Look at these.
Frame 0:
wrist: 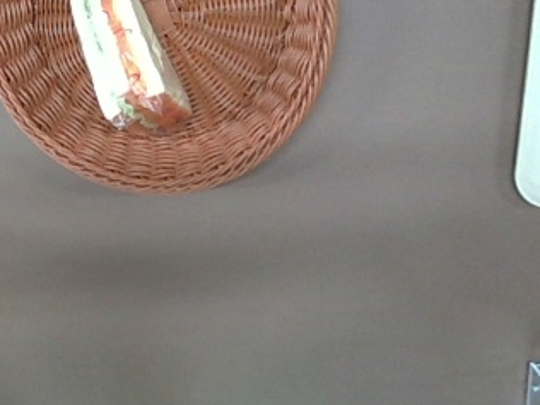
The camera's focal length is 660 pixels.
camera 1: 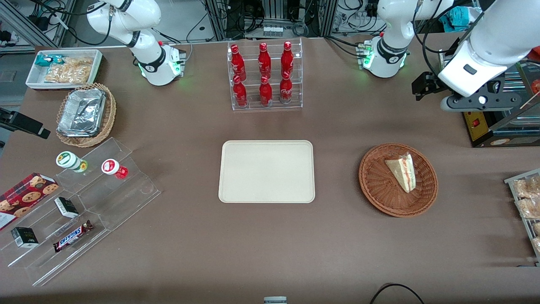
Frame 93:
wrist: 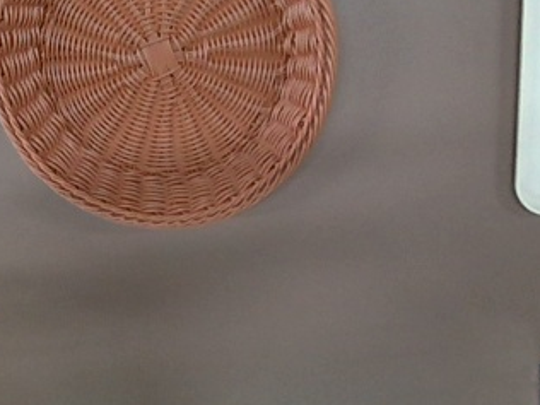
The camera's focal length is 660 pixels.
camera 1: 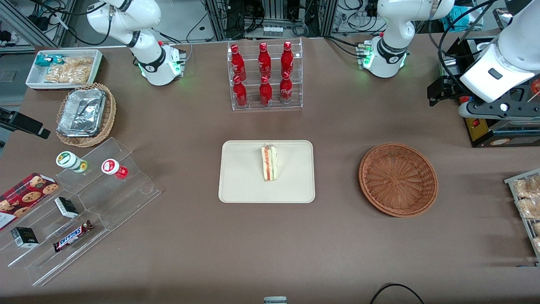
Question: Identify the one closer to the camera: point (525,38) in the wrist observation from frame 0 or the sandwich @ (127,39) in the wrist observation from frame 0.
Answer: The sandwich @ (127,39) in the wrist observation from frame 0

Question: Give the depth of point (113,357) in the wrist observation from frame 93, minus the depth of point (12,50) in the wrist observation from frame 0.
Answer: 0.13 m

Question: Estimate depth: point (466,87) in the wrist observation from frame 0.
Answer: 0.60 m

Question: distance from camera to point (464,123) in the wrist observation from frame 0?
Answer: 0.61 m

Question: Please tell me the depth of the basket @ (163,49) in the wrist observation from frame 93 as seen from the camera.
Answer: 0.59 m

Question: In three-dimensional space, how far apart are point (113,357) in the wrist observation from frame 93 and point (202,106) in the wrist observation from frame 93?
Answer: 0.28 m

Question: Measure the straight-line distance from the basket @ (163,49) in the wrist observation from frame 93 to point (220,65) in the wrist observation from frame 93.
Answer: 0.05 m

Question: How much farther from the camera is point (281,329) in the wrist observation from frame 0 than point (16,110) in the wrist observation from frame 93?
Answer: 0.11 m

